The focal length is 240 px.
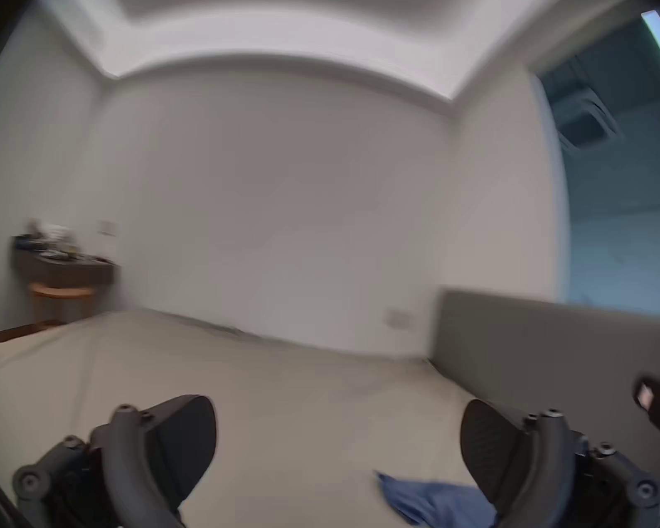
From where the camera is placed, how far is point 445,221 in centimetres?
150.2

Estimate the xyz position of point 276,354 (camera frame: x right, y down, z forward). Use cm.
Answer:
(-27.7, 45.6, 111.8)

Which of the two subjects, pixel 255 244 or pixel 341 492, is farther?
pixel 255 244

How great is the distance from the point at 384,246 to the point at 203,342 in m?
1.174

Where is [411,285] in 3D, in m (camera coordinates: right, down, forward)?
(0.526, 0.135, 1.460)

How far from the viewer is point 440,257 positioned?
1.486 metres

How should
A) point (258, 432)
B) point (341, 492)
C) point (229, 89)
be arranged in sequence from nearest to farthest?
1. point (341, 492)
2. point (258, 432)
3. point (229, 89)

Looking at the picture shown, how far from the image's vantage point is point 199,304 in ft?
4.388

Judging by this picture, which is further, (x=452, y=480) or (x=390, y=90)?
(x=390, y=90)

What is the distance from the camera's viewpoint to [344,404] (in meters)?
0.747

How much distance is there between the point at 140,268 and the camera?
1.300m

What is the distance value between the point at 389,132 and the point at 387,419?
1697 millimetres

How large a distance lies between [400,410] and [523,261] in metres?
0.846

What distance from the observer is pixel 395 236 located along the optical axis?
1464mm

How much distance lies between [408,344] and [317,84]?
1.968 meters

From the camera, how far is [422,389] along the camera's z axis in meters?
0.944

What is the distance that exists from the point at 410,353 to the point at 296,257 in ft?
3.189

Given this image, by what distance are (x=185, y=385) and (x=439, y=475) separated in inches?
32.05

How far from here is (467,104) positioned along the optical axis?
1344 mm

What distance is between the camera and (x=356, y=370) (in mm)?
1108

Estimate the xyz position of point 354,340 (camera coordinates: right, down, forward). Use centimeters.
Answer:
(15.2, 47.6, 141.4)

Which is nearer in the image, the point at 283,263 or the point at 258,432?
the point at 258,432

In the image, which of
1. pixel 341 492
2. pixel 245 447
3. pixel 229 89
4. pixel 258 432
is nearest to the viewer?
pixel 341 492
